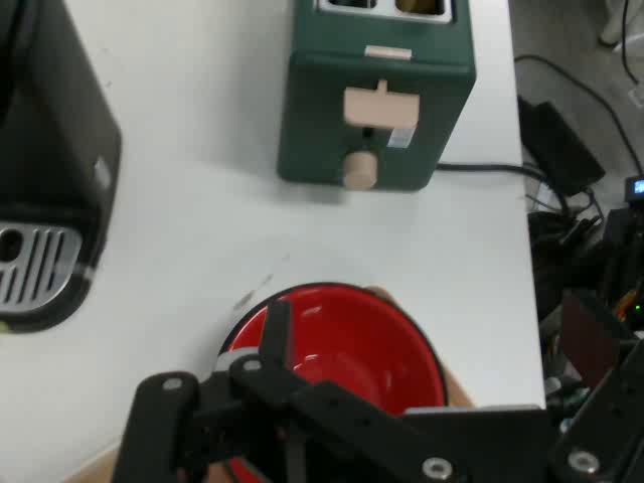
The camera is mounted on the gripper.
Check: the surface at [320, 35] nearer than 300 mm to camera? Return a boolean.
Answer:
False
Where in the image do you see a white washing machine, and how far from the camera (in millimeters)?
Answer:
No white washing machine in this image.
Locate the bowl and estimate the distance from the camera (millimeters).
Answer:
[341, 342], 450 mm
